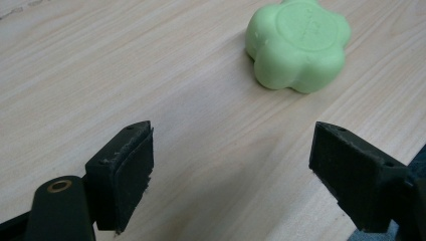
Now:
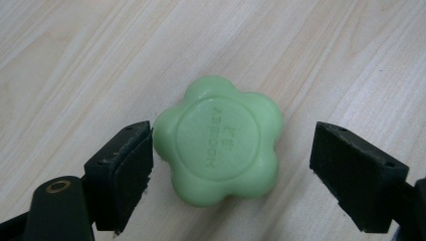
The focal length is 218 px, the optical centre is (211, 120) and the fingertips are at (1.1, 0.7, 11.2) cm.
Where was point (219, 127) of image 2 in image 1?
[309, 20]
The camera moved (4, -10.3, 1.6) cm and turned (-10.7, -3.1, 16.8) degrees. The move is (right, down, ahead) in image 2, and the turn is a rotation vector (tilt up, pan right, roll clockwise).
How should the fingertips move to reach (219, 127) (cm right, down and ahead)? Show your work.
Match in image 1: (309, 20)
Lens distortion: small
Corrected for the turn = (309, 20) rotated by (10.7, 3.1, -16.8) degrees = (292, -69)
Parallax in y = -69 - 127 = -196 px
Pixels from centre = -69 - 120 = -189 px
Depth = (focal length * move down - pixels from centre * move ahead) / parallax = (218 * (-10.3) - (-189) * 1.6) / (-196) = (-2245.4 - (-302.4)) / (-196) = -1943 / (-196) = 9.9 cm
Right of the camera = (x - centre x) * depth / focal length = (219 - 211) * 9.9 / 218 = 0.4 cm
Down from the camera = (y - centre y) * depth / focal length = (127 - 120) * 9.9 / 218 = 0.3 cm
Offset = (right, down, depth) - fingertips = (0.4, 0.3, 9.9) - (1.1, 0.7, 11.2) = (-0.7, -0.4, -1.3) cm
Would the fingertips close on that exact spot? yes
